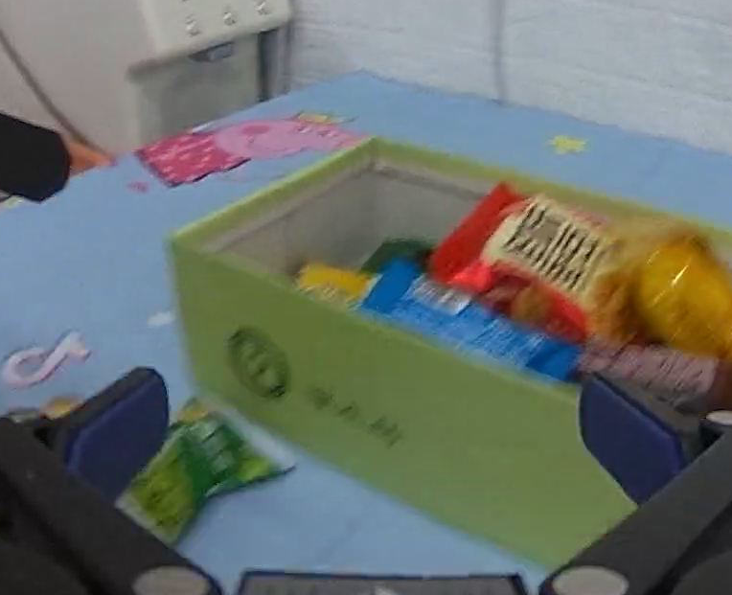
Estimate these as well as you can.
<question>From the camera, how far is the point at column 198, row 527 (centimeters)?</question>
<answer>28.6</answer>
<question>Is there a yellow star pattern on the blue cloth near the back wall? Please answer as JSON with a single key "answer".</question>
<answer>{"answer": "yes"}</answer>
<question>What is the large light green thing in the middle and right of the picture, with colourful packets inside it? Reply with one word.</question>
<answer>Box</answer>
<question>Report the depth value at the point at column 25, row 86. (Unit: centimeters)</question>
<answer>89.0</answer>
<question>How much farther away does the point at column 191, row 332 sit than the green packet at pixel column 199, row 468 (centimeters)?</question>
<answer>4.4</answer>
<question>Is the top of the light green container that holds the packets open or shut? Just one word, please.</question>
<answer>Open</answer>
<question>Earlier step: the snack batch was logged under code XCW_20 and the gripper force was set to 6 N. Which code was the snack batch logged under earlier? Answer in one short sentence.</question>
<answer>The snack batch was logged under code XCW_20.</answer>
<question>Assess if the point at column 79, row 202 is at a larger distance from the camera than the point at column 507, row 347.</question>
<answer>Yep.</answer>
